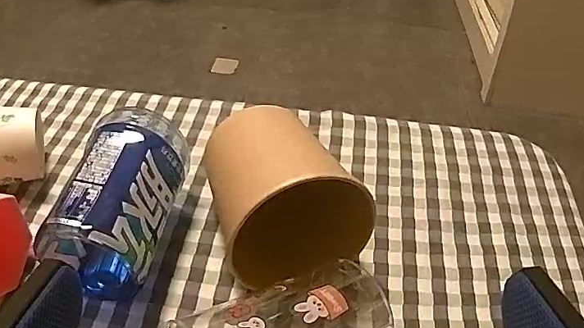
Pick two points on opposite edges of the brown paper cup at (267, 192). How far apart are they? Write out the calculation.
Actual size: about 7.1 cm
Endpoints: (215, 209), (343, 169)
Apparent size = sqrt((343 - 215)^2 + (209 - 169)^2) = 134 px
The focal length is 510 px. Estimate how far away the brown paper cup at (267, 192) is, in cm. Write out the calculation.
Distance from the camera = focal length * actual size / apparent size = 510 * 7.1 / 134 = 27.0 cm
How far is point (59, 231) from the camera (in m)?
0.234
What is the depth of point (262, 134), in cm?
28.7
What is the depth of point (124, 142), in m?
0.289
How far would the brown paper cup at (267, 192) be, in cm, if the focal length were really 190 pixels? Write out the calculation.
Distance from the camera = focal length * actual size / apparent size = 190 * 7.1 / 134 = 10.1 cm
